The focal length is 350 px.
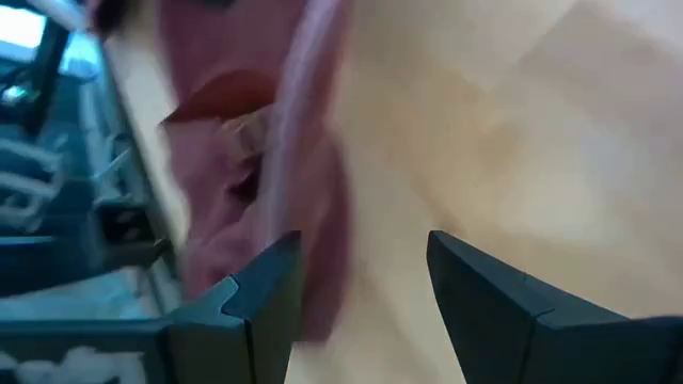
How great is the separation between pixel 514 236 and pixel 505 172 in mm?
24

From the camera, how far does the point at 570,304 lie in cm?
6.3

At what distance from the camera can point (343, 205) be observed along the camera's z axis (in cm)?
17.7

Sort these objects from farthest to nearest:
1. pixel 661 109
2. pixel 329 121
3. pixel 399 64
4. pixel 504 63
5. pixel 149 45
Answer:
pixel 149 45, pixel 329 121, pixel 399 64, pixel 504 63, pixel 661 109

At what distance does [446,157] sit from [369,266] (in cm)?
6.2

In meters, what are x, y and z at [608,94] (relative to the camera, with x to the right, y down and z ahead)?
(0.088, -0.032, 0.113)

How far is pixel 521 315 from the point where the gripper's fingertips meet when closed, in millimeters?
52

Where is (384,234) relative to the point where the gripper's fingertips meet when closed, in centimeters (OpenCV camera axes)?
(1.0, 0.2, 5.3)

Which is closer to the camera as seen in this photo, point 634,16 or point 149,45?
point 634,16

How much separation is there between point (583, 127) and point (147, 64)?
362 mm

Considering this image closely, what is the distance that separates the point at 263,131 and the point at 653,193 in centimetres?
15.8

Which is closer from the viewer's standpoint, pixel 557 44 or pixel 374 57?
pixel 557 44

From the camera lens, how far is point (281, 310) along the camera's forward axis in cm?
7.7

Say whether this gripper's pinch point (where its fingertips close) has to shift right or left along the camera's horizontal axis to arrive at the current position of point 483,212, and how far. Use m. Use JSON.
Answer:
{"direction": "right", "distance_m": 0.046}

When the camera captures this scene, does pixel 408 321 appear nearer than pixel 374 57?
Yes

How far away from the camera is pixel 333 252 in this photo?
0.175 meters

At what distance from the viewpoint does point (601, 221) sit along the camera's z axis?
0.368ft

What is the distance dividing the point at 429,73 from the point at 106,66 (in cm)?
42.2

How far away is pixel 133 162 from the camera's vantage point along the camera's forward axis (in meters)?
0.339

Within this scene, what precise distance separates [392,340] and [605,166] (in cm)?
10.8

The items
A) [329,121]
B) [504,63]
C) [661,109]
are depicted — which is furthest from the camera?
[329,121]

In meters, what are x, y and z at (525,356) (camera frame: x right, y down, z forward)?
(0.033, 0.030, 0.062)

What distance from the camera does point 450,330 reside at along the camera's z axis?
0.298 feet

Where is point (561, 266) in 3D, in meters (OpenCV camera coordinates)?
(0.076, 0.026, 0.118)

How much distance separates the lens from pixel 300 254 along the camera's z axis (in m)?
0.093

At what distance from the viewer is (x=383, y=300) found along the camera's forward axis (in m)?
0.160

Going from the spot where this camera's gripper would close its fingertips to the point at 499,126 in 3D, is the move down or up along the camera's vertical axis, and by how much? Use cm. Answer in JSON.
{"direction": "up", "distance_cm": 4.3}
